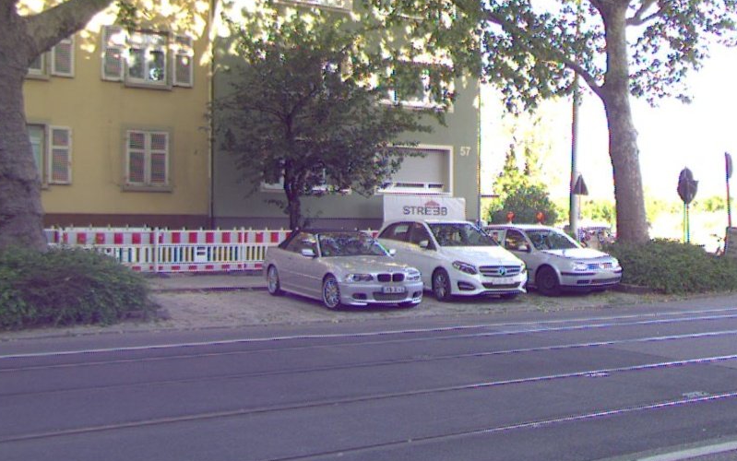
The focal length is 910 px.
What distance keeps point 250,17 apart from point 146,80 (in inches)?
145

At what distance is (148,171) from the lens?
90.8ft

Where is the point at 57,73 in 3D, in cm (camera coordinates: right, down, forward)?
(-872, -429, 2634)

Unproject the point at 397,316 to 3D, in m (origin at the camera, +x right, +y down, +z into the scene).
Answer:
(0.45, 1.22, 13.48)

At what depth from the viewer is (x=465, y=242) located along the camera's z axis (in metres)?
17.9

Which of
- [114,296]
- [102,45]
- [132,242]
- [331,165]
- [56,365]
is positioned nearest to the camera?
[56,365]

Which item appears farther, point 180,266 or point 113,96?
point 113,96

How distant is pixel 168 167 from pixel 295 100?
195 inches

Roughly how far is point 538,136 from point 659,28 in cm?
4081

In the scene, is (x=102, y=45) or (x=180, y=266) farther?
(x=102, y=45)

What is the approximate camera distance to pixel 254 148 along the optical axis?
995 inches

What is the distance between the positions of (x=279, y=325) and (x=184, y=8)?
17883 mm

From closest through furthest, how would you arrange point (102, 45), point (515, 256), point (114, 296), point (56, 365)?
point (56, 365), point (114, 296), point (515, 256), point (102, 45)

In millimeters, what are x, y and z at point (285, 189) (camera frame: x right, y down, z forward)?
(-2427, -1193, 27311)

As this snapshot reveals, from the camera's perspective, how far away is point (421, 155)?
3199 cm

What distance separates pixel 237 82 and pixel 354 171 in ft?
13.5

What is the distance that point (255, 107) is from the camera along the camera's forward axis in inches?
976

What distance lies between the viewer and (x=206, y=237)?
21.9 metres

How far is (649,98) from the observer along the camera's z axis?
25860mm

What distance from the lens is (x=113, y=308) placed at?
13891 millimetres

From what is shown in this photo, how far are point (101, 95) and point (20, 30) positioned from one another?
12068 millimetres

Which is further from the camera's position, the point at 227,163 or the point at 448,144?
the point at 448,144

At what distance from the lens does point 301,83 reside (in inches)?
997
